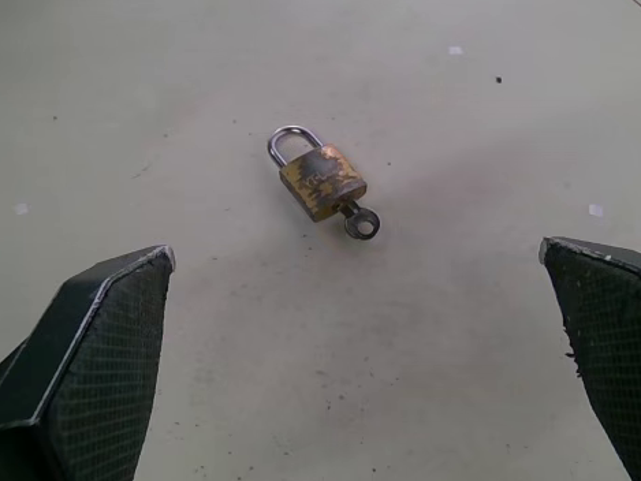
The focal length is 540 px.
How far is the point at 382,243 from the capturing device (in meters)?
0.19

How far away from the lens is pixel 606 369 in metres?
0.08

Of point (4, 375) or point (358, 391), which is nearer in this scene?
point (4, 375)

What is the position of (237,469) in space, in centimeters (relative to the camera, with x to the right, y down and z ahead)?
(-2.3, 6.5, 15.1)

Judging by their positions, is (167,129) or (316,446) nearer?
(316,446)

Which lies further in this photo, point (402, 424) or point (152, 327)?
point (402, 424)

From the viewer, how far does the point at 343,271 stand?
7.36 inches

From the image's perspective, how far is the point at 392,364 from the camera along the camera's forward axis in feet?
0.55

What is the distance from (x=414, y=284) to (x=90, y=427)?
5.21 inches

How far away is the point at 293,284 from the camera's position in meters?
0.18

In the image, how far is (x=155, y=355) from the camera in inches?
3.51

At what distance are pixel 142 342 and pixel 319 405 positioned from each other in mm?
90

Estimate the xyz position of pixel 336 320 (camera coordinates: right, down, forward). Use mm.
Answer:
(5, 26, 178)

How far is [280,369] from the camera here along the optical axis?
0.17m

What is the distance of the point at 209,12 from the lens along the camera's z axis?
10.13 inches

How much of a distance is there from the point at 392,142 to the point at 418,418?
0.353 feet

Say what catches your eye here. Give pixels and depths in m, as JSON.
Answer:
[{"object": "brass padlock", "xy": [319, 179], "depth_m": 0.192}, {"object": "key", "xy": [357, 220], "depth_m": 0.193}]
